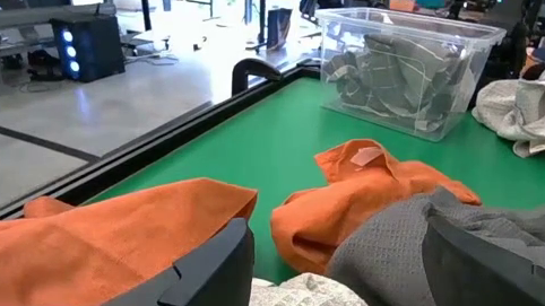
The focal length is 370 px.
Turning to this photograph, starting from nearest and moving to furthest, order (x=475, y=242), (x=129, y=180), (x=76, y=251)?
(x=475, y=242) < (x=76, y=251) < (x=129, y=180)

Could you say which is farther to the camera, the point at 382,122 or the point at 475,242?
the point at 382,122

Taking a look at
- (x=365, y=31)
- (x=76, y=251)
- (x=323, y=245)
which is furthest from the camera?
(x=365, y=31)

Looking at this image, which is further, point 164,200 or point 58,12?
point 58,12

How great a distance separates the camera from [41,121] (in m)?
2.794

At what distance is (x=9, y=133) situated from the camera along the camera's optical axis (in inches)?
105.16

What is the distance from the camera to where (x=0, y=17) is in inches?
120.43

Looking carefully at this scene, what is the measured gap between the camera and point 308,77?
832mm

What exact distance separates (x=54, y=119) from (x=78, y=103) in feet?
1.084

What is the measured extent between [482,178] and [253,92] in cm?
39.9

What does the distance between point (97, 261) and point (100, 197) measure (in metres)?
0.213

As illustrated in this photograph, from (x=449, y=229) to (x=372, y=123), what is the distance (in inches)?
22.19

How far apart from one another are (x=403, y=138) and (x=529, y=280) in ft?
1.852

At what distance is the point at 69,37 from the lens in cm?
343.4

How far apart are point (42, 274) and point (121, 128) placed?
2.736 meters

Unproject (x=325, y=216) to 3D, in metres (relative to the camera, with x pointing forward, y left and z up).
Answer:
(0.292, -0.043, -0.051)

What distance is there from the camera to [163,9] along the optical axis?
5068 mm

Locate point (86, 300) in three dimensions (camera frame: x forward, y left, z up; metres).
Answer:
(0.180, 0.090, -0.072)

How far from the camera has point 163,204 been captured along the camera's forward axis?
8.33 inches

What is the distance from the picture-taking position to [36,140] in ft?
8.426

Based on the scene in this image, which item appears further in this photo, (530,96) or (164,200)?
(530,96)

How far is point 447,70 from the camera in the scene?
1.769ft

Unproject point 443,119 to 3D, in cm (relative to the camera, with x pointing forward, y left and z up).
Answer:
(57.4, -27.7, 5.5)
